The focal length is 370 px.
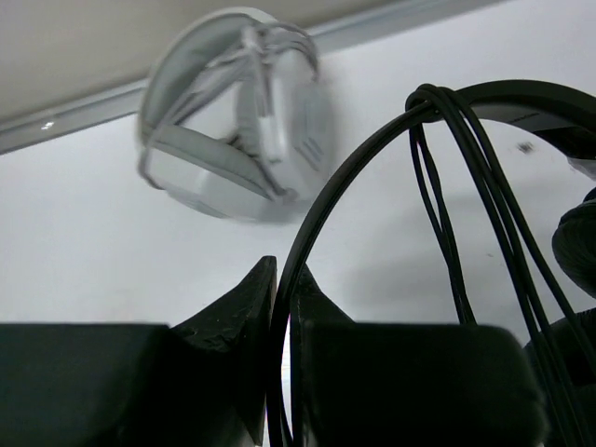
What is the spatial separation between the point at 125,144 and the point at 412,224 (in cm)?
31.1

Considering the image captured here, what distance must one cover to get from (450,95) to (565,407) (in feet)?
0.373

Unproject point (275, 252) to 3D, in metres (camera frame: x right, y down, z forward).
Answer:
(-0.021, 0.023, 0.329)

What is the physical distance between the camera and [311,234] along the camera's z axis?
0.350 ft

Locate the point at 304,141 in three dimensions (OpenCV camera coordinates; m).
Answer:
(0.004, -0.063, 0.270)

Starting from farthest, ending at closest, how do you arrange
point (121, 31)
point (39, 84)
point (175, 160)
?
point (39, 84)
point (121, 31)
point (175, 160)

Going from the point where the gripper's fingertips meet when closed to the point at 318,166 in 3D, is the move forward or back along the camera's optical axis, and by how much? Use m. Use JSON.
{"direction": "forward", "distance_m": 0.139}

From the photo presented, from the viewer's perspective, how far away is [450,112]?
4.16 inches

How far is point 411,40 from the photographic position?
0.347m

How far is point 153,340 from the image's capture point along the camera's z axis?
3.4cm

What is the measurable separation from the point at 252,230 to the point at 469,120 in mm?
254

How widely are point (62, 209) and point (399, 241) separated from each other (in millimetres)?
355

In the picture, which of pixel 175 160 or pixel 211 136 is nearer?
pixel 175 160

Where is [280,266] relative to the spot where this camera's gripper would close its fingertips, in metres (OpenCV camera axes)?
(-0.009, 0.019, 0.175)

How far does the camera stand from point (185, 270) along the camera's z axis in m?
0.346

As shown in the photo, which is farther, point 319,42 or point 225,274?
point 319,42

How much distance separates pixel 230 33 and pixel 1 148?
0.337 meters

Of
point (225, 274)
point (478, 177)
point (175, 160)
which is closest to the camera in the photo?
point (478, 177)

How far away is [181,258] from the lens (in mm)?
350

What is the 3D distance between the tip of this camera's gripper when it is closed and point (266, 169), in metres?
0.134

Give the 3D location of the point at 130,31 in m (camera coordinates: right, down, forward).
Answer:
(-0.171, -0.200, 0.369)

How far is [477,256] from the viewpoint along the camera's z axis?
0.290 metres

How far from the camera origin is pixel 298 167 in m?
0.270

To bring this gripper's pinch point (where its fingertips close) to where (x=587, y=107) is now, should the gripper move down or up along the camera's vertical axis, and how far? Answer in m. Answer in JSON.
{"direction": "up", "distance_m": 0.054}

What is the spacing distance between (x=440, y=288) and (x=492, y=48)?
8.72 inches

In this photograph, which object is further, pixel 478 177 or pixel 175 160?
pixel 175 160

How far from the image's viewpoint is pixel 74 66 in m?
0.406
